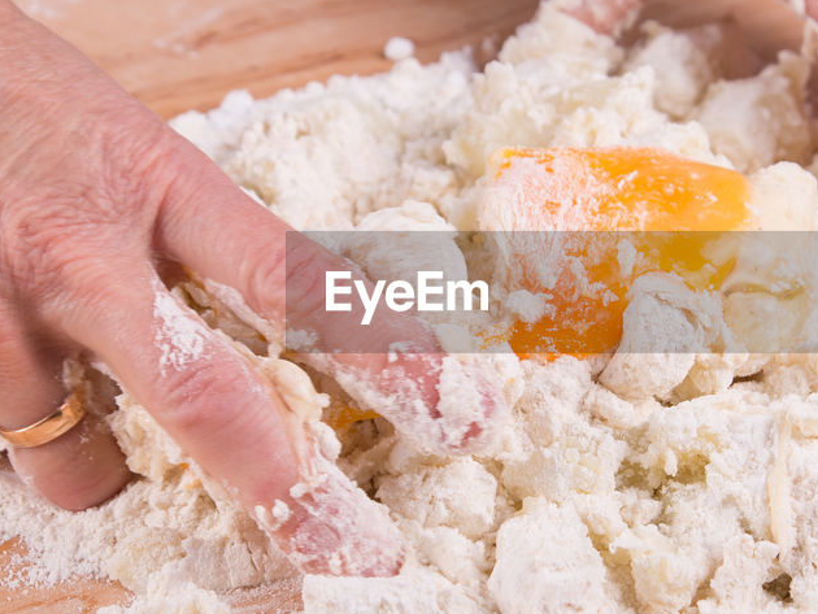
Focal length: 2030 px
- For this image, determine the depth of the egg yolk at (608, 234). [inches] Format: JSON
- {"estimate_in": 14.7}
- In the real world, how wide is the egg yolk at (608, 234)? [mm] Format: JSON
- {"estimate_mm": 45}
